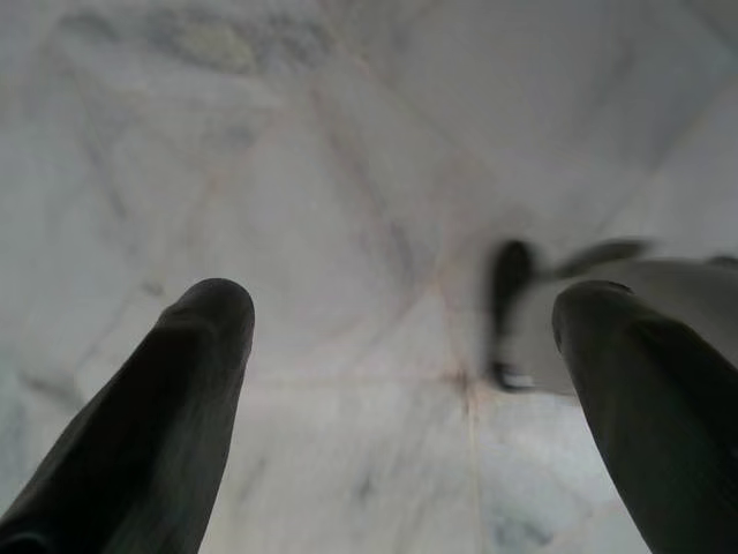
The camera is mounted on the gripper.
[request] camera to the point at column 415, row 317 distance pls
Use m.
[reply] 0.601 m.
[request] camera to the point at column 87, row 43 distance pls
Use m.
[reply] 0.601 m.
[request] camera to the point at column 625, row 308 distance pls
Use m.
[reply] 0.082 m.
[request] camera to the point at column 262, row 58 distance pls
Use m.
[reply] 0.578 m.
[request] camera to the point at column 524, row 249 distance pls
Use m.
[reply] 0.576 m.
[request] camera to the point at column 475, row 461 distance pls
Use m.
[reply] 0.606 m.
